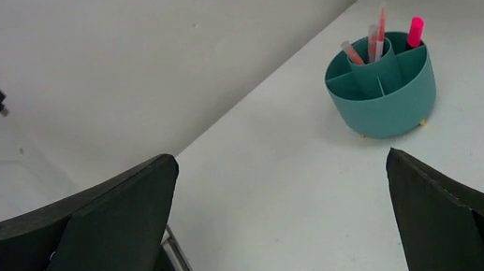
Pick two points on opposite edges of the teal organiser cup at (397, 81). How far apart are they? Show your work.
Real span: about 13.5 cm
Endpoints: (336, 106), (432, 68)
Apparent span = sqrt((432 - 336)^2 + (106 - 68)^2) = 103 px
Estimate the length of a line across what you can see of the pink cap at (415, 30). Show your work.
Real span: about 4.1 cm
Endpoints: (412, 47), (419, 17)
Apparent span = sqrt((419 - 412)^2 + (47 - 17)^2) = 31 px
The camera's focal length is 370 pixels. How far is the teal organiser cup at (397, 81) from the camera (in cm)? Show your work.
Distance from the camera = focal length * real span / apparent span = 370 * 13.5 / 103 = 48.5 cm
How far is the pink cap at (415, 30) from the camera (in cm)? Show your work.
Distance from the camera = focal length * real span / apparent span = 370 * 4.1 / 31 = 48.9 cm
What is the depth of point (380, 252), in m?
0.425
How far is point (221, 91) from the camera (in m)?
0.786
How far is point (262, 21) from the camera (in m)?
0.789
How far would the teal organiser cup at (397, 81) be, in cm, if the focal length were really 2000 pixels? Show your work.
Distance from the camera = focal length * real span / apparent span = 2000 * 13.5 / 103 = 262.1 cm
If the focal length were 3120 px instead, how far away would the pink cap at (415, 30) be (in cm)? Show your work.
Distance from the camera = focal length * real span / apparent span = 3120 * 4.1 / 31 = 412.6 cm
